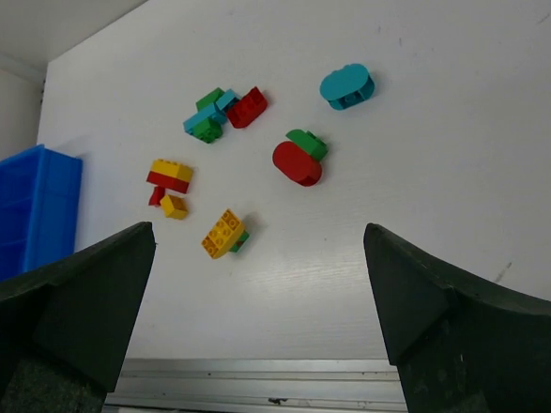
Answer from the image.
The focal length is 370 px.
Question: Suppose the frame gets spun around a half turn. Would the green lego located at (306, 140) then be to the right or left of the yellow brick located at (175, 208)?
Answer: Left

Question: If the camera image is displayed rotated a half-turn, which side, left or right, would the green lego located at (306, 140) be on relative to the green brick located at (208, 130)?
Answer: Left

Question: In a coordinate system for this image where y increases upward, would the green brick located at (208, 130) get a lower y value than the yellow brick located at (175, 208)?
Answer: No

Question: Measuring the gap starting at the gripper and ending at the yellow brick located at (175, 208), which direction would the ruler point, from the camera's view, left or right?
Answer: Left

